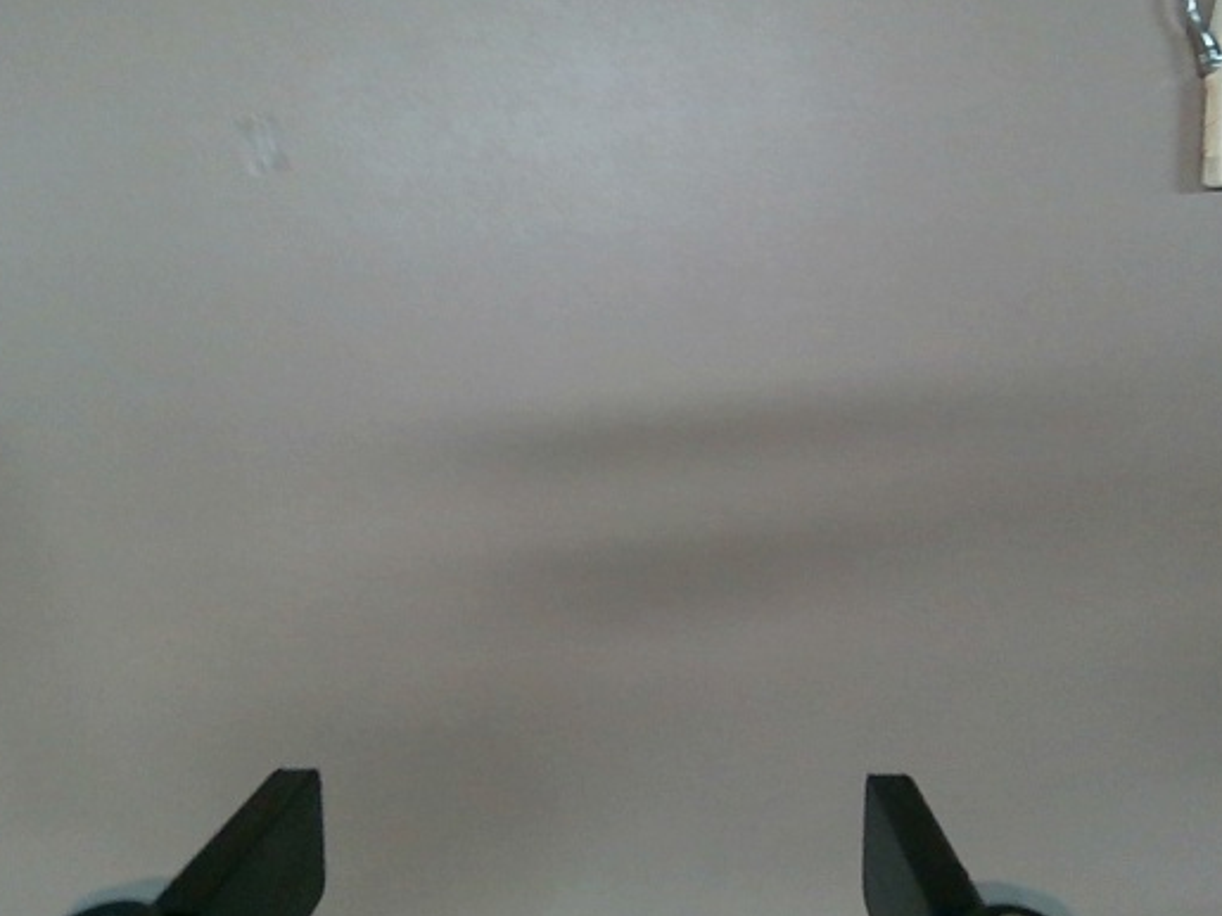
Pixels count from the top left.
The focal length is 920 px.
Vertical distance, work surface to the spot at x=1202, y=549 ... 0.0 centimetres.
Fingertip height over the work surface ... 36.7 centimetres.
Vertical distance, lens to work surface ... 51.4 centimetres.
